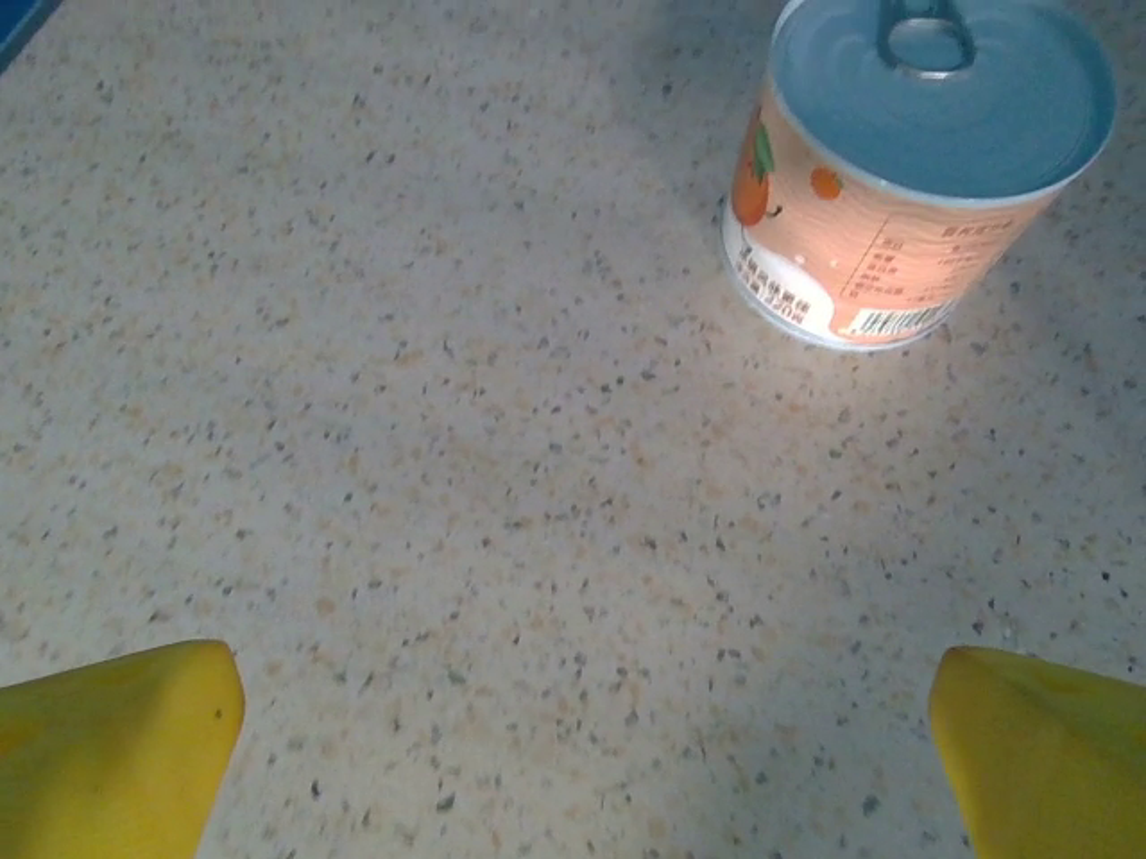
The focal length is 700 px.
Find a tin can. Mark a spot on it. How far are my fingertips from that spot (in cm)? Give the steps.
Where the fingertips would meet: pixel (582, 684), depth ≈ 9.3 cm
Tin can: pixel (921, 126), depth ≈ 15.0 cm
Forward = object depth − fingertip depth = 15.0 − 9.3 = 5.7 cm
Right of the fingertips ≈ 7.4 cm
Down from the fingertips ≈ -10.0 cm
Total distance = √(forward² + right² + down²) = √(5.7² + 7.4² + (-10.0)²) = 13.7 cm
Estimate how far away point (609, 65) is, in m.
0.24
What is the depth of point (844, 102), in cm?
15.3
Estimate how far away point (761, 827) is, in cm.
14.8
